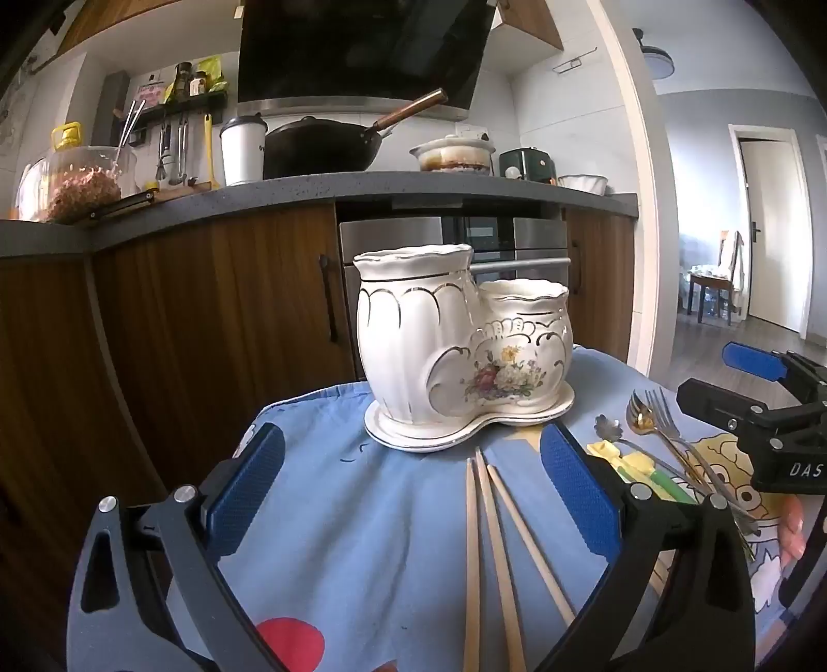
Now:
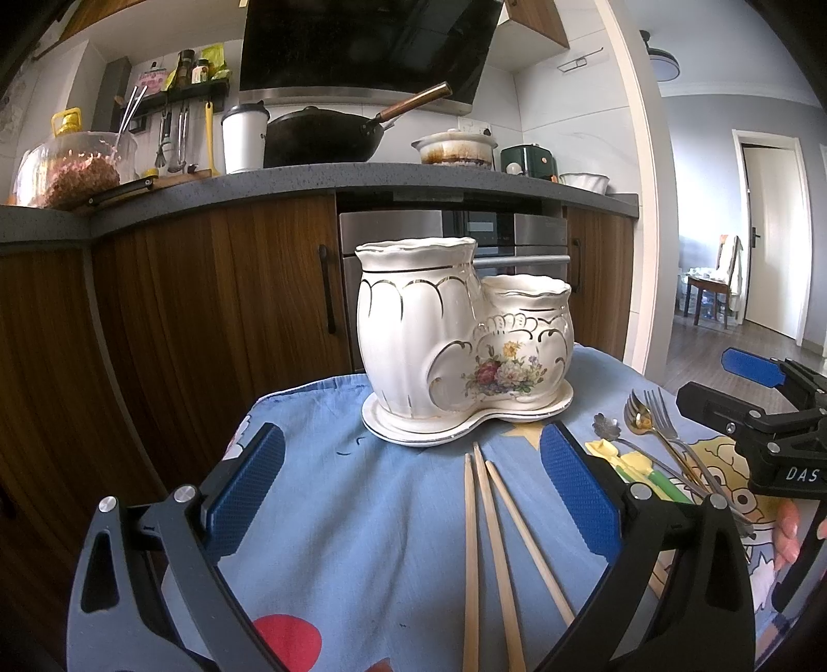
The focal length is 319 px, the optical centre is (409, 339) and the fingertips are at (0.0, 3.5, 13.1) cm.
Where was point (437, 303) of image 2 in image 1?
[434, 310]
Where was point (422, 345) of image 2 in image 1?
[420, 352]
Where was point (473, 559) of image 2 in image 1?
[474, 562]
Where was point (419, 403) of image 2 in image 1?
[419, 409]
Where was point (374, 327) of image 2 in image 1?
[374, 336]
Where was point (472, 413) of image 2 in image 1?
[473, 418]
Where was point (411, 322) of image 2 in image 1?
[409, 329]
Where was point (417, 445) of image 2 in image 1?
[419, 450]
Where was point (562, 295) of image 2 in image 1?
[559, 298]
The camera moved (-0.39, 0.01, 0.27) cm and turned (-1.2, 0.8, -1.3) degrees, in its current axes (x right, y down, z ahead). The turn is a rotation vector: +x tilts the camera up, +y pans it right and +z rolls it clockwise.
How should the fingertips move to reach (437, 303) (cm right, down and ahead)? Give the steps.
Same point in image 1: (434, 310)
Lens distortion: small
With the camera's turn undone = (434, 310) rotated by (1.2, -0.8, 1.3) degrees = (430, 304)
Disparity in x = 430 - 437 = -7 px, too small to triangulate
Estimated depth ≈ 19.0 cm
Right of the camera = (x - centre x) * depth / focal length = (437 - 409) * 19.0 / 319 = 1.7 cm
Down from the camera = (y - centre y) * depth / focal length = (303 - 339) * 19.0 / 319 = -2.1 cm
Offset = (right, down, depth) - fingertips = (1.7, -2.1, 19.0) - (0.0, 3.5, 13.1) = (1.7, -5.6, 5.9) cm
Between the fingers? no
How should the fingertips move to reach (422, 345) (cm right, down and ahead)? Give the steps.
Same point in image 1: (420, 352)
Lens distortion: small
With the camera's turn undone = (420, 352) rotated by (1.2, -0.8, 1.3) degrees = (415, 346)
Disparity in x = 415 - 422 = -7 px, too small to triangulate
Estimated depth ≈ 19.5 cm
Right of the camera = (x - centre x) * depth / focal length = (422 - 409) * 19.5 / 319 = 0.8 cm
Down from the camera = (y - centre y) * depth / focal length = (345 - 339) * 19.5 / 319 = 0.4 cm
Offset = (right, down, depth) - fingertips = (0.8, 0.4, 19.5) - (0.0, 3.5, 13.1) = (0.8, -3.1, 6.4) cm
Between the fingers? no
